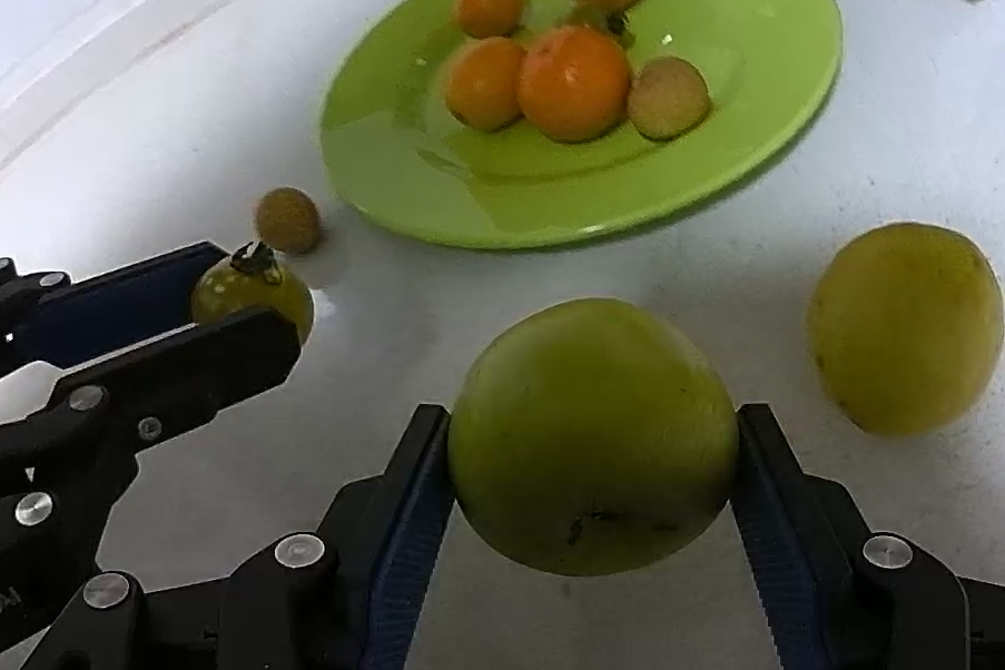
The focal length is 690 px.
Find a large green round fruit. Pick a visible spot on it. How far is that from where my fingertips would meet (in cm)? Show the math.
Where the fingertips would meet: at (598, 423), depth ≈ 12.9 cm
Large green round fruit: at (593, 435), depth ≈ 9.5 cm
Ahead = object depth - fingertip depth = 9.5 - 12.9 = -3.4 cm
Right of the fingertips ≈ -0.1 cm
Down from the fingertips ≈ -0.8 cm
Distance = √(ahead² + right² + down²) = √((-3.4)² + (-0.1)² + (-0.8)²) = 3.5 cm
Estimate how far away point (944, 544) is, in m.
0.137
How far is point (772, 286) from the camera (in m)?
0.198
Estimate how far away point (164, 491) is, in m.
0.195
